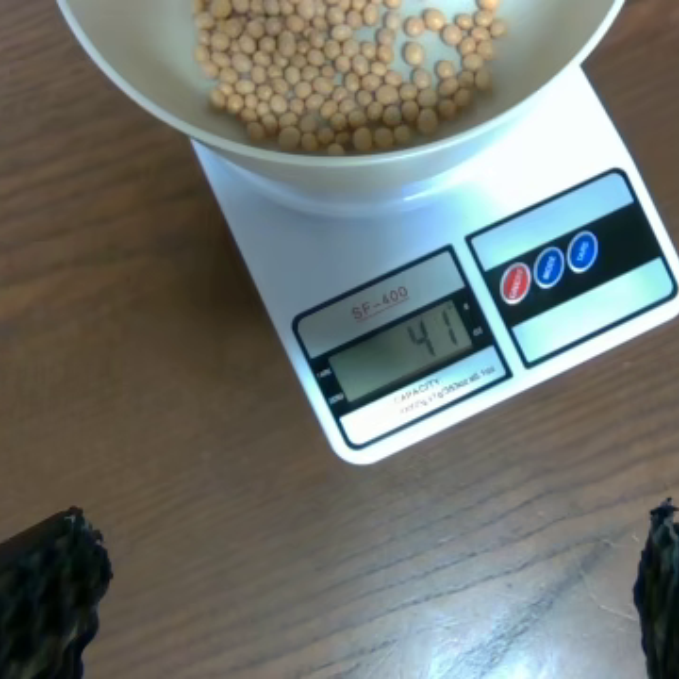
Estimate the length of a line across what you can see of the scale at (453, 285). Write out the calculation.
Actual size ≈ 15.1 cm
Opposite edges: (269, 310), (626, 147)
Size in the image = sqrt((626 - 269)^2 + (310 - 147)^2) = 392 px
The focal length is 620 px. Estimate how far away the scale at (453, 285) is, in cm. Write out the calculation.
Depth = focal length * actual size / size in the image = 620 * 15.1 / 392 = 23.9 cm
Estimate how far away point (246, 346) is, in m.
0.251
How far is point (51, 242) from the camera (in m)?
0.259
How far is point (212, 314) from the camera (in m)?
0.253
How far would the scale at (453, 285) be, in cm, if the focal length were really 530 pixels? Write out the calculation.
Depth = focal length * actual size / size in the image = 530 * 15.1 / 392 = 20.4 cm
